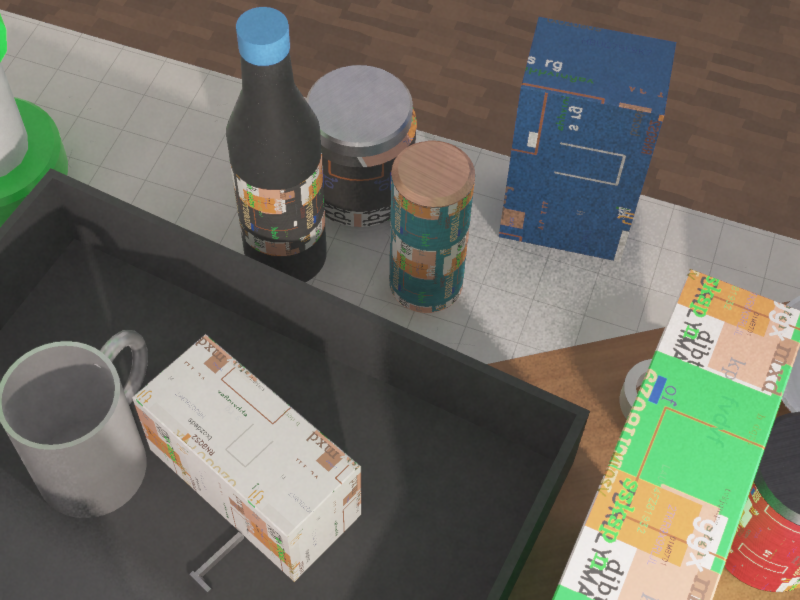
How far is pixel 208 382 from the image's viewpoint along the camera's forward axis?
764 millimetres

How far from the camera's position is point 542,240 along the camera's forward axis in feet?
2.991

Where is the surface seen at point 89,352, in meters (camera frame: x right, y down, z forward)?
(-0.186, 0.031, 0.746)

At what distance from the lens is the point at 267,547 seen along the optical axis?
765 mm

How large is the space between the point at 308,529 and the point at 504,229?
0.948 ft

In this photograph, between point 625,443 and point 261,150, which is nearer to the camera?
point 625,443

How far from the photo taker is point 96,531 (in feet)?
2.594

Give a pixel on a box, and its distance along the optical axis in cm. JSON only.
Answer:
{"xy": [584, 136], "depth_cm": 80.7}

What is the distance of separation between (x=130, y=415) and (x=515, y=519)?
0.827 feet

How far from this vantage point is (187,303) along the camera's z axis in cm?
88.2

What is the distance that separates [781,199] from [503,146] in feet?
1.367

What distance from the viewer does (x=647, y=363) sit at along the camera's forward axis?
0.845 metres

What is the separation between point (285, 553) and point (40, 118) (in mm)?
396

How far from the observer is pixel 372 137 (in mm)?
846

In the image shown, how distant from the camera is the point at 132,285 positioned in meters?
0.890

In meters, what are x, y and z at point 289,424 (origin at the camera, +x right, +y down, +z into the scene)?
(-0.066, 0.075, 0.750)

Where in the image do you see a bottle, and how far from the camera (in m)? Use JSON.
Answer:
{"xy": [276, 153], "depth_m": 0.772}

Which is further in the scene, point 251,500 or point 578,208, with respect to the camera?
point 578,208

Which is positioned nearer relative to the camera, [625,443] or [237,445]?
[625,443]
